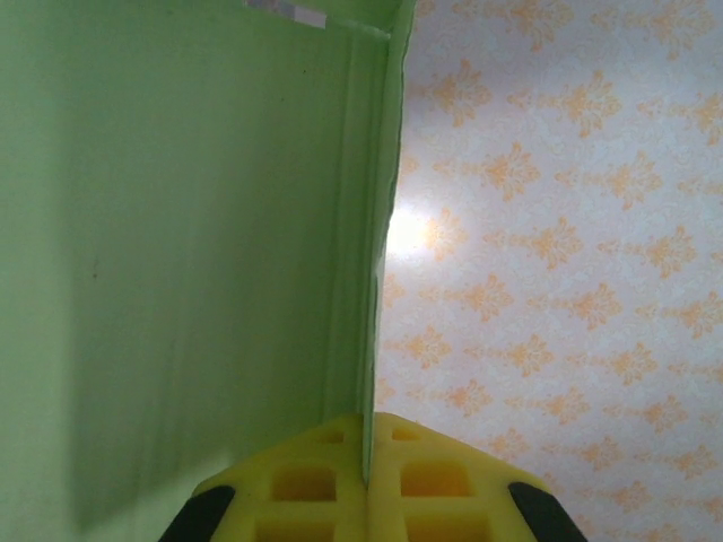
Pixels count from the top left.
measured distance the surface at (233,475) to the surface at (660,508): 0.762 metres
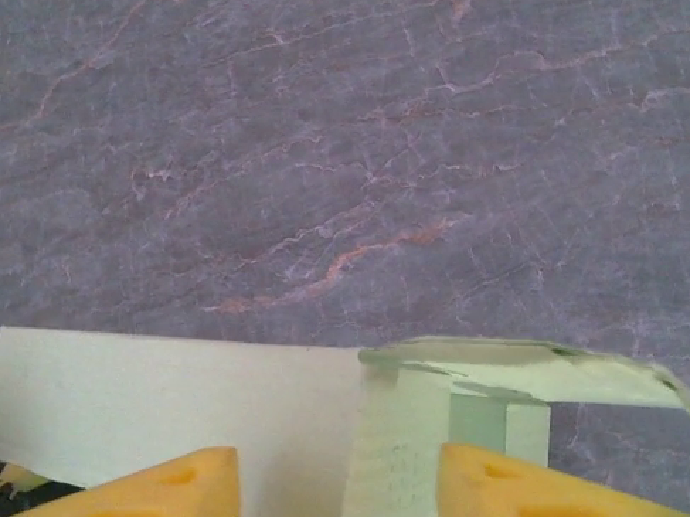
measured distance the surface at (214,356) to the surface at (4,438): 0.092 metres
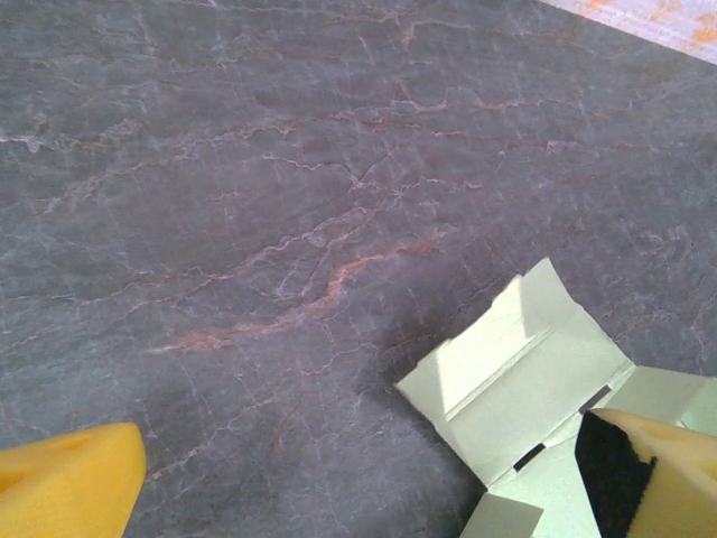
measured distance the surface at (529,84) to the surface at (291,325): 0.281 metres
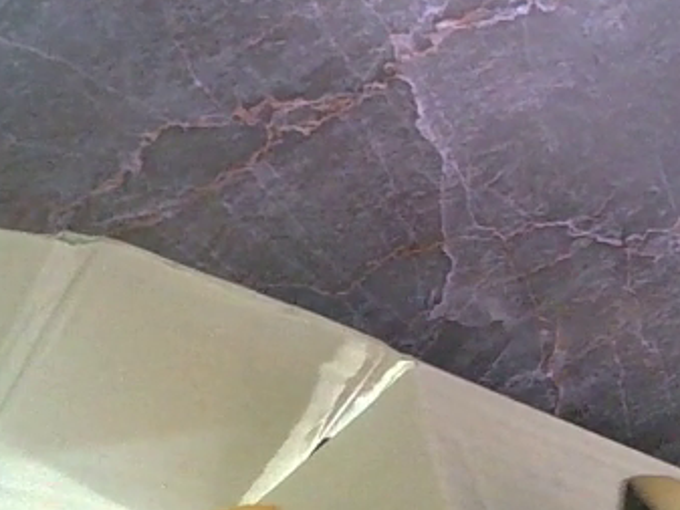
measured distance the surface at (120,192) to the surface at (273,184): 0.020 metres
